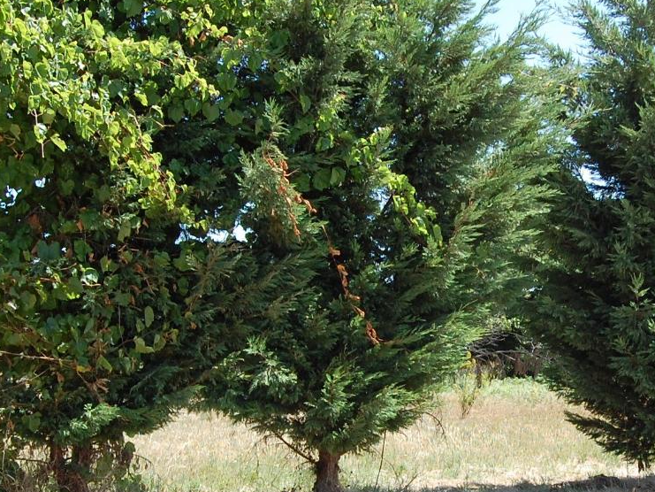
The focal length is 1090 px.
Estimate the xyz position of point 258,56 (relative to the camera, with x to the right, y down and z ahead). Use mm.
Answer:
(-496, -1399, 8262)

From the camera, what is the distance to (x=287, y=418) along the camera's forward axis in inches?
329

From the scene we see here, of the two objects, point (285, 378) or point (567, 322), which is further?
point (567, 322)

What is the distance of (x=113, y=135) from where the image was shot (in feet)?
24.5

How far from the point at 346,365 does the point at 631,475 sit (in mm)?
5324

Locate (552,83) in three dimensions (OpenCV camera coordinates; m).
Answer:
(1.90, -1.36, 9.10)

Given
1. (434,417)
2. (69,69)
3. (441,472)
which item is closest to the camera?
(69,69)

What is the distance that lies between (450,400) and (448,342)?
14201 mm

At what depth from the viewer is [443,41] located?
8.80m

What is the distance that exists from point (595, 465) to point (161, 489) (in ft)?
19.7

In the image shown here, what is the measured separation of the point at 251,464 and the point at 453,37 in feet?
18.3

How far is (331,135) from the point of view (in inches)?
322

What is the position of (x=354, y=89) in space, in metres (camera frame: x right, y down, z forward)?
(0.22, -1.19, 8.44)

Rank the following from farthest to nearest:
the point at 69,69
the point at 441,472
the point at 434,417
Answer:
the point at 441,472, the point at 434,417, the point at 69,69

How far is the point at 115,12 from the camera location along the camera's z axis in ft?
26.7

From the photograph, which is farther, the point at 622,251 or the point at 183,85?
the point at 622,251

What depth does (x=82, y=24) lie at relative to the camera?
7.64 m

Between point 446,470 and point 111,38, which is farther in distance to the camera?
point 446,470

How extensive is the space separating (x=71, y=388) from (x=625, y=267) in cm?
507

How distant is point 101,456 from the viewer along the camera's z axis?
8214 mm

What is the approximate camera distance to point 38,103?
23.8ft

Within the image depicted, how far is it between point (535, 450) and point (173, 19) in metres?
9.21

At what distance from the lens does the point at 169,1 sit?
809cm
